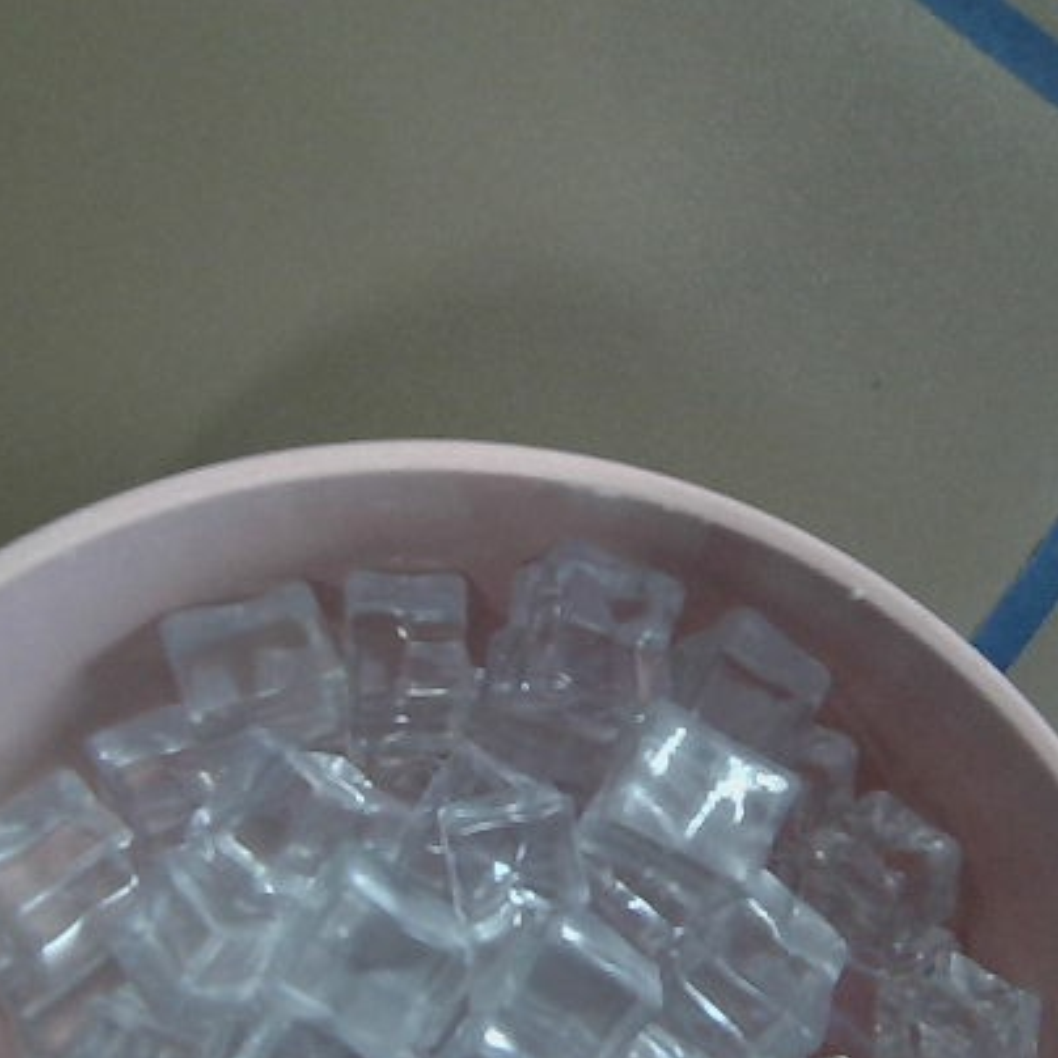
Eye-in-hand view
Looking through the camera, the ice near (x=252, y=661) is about 19.2cm away.
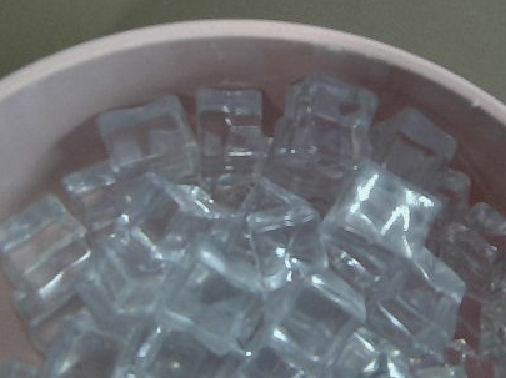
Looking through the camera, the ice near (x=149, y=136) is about 17.2cm away.
